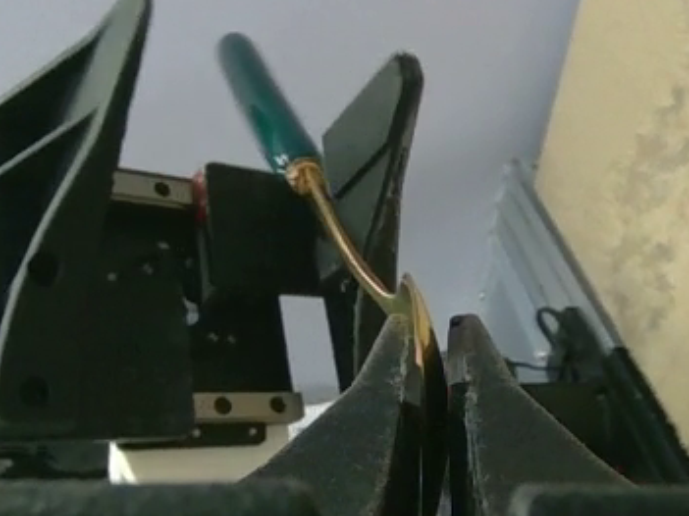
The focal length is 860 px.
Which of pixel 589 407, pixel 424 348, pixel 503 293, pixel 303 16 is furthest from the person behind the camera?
pixel 503 293

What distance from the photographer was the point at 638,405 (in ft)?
1.73

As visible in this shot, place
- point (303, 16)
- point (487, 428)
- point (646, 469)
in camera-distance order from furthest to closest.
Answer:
point (303, 16)
point (646, 469)
point (487, 428)

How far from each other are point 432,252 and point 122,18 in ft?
2.01

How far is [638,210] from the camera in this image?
1.811ft

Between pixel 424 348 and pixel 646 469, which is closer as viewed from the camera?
pixel 424 348

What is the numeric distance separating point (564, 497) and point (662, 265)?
0.52 meters

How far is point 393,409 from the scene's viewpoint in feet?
0.32

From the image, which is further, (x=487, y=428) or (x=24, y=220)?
(x=24, y=220)

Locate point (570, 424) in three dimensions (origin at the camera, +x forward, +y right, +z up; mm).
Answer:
(539, 146, -108)

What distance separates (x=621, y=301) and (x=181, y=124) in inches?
15.28

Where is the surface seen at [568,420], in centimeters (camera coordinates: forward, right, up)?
(54.1, 14.5, -10.5)

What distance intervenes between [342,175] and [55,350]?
10.9 centimetres

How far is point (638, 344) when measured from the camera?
54.8 centimetres

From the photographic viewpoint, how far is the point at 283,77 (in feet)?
2.34

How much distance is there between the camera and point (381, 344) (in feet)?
0.41

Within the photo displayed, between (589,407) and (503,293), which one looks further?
(503,293)

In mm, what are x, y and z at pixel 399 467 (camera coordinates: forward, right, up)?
(84, 6, -21)

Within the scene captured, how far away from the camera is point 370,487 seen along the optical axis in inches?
3.00

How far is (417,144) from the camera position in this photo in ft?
2.51

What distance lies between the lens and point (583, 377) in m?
0.59

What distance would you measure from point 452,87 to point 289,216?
450 millimetres

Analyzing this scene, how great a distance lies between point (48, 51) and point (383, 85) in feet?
1.56
